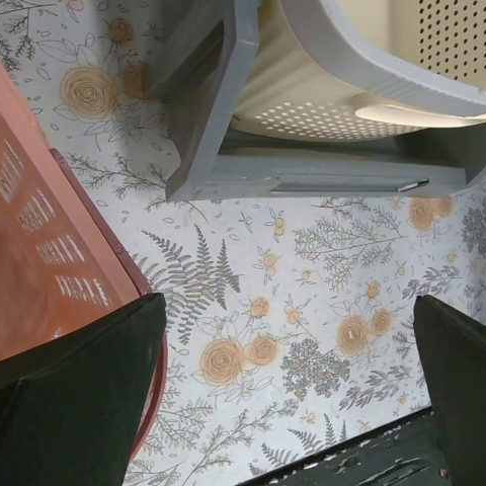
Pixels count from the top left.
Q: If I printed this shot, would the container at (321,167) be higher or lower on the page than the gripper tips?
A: higher
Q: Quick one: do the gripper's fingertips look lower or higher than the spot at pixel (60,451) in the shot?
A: higher
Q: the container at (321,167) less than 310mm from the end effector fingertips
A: yes
